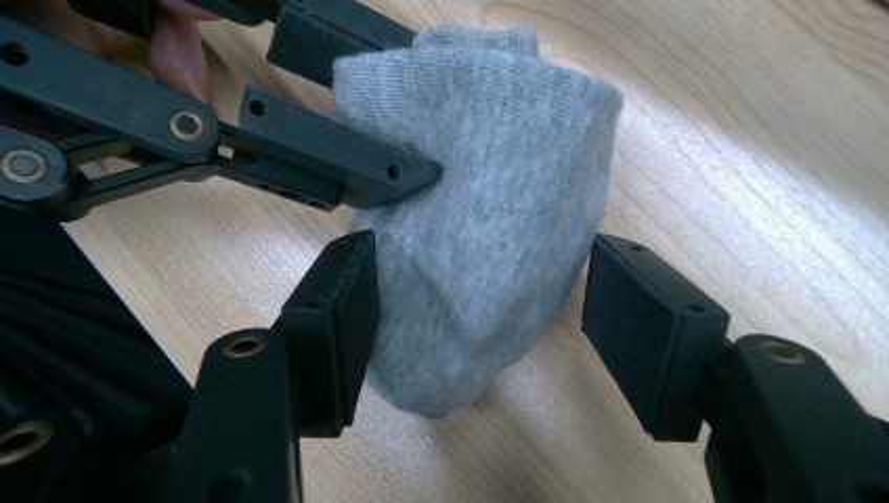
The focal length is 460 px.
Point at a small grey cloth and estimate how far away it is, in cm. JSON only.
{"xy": [485, 237], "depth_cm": 7.7}
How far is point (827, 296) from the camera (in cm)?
10.6
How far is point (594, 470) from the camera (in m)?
0.115
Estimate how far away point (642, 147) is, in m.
0.115
